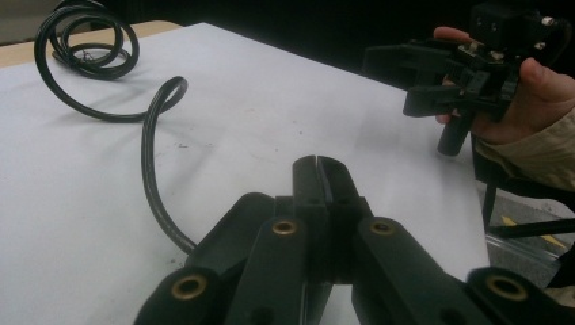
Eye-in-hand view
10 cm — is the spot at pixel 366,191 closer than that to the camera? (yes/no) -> no
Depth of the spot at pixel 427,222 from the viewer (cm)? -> 25.4 cm
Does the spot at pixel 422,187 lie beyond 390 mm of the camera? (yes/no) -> no
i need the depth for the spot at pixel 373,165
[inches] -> 11.9 in
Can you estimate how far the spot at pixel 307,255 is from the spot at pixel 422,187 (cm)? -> 26.0 cm
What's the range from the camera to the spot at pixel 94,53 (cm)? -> 36.9 cm
